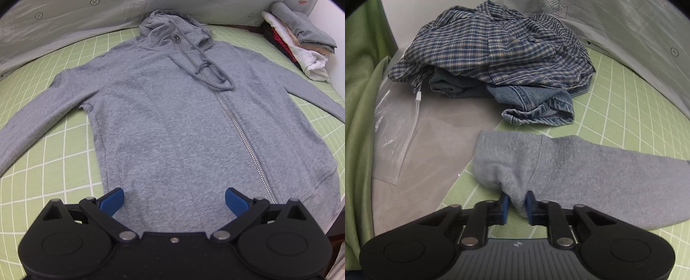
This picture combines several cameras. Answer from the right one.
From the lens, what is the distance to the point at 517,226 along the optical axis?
153 mm

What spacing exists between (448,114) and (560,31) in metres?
0.307

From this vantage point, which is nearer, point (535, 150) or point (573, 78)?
point (535, 150)

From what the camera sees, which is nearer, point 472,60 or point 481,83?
point 472,60

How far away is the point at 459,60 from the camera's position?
0.172 metres

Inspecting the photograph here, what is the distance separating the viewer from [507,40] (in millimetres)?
183

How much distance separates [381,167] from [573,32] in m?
0.589

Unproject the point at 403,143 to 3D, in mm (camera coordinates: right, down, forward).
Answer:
(-158, -13, 182)

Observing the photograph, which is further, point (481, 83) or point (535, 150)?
point (481, 83)

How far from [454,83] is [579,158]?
0.647 feet

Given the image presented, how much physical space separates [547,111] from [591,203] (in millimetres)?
134

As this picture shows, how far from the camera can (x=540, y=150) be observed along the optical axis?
17.4 centimetres

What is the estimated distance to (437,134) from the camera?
197 mm

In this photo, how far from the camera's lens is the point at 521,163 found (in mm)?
163

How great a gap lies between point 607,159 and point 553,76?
143 mm

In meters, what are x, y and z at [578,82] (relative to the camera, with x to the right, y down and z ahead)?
(0.109, -0.122, 0.244)

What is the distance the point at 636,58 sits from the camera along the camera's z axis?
326mm

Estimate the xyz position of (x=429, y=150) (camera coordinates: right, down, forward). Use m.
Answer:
(-0.112, -0.003, 0.186)

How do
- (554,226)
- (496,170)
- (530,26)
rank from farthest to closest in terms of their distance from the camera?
1. (530,26)
2. (496,170)
3. (554,226)

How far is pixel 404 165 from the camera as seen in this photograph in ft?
0.564

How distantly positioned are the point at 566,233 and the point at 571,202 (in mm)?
98

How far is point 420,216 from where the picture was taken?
14.7 centimetres

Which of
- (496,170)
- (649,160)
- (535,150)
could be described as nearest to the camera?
(496,170)
